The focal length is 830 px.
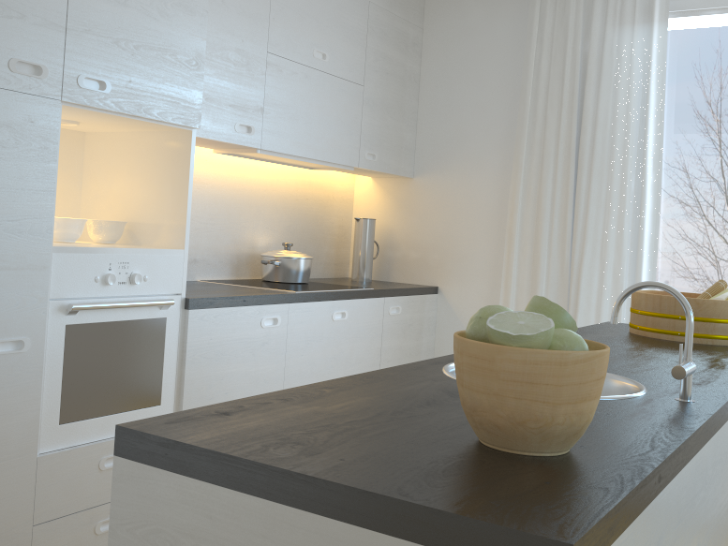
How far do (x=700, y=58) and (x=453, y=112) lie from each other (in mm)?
1268

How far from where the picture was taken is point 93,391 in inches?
103

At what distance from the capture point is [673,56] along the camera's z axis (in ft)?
13.4

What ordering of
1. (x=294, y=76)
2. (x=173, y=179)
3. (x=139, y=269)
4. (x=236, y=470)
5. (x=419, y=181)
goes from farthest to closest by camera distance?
(x=419, y=181) → (x=294, y=76) → (x=173, y=179) → (x=139, y=269) → (x=236, y=470)

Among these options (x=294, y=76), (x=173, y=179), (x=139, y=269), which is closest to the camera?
(x=139, y=269)

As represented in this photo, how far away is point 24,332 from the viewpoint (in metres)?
2.35

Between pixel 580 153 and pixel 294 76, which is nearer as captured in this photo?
pixel 294 76

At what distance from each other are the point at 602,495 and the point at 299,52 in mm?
3065

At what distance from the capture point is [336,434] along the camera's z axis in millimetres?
1120

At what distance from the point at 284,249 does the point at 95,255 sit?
62.8 inches

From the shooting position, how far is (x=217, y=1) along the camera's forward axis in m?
3.20

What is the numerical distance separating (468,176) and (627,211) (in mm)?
895

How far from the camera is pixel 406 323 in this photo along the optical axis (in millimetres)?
4342

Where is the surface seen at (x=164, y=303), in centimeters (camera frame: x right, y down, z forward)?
(-68, 10, 280)

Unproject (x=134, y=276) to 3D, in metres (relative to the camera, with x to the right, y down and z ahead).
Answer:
(-0.75, 0.01, 2.70)

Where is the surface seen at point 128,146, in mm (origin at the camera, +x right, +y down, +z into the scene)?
(-878, -472, 3046)

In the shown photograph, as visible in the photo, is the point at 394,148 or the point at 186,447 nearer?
the point at 186,447

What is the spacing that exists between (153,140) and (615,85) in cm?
231

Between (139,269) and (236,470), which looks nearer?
(236,470)

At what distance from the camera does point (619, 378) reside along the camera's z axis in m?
1.77

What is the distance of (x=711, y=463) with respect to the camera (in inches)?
57.8

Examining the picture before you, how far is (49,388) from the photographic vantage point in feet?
8.07

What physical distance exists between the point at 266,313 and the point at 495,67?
2.03m
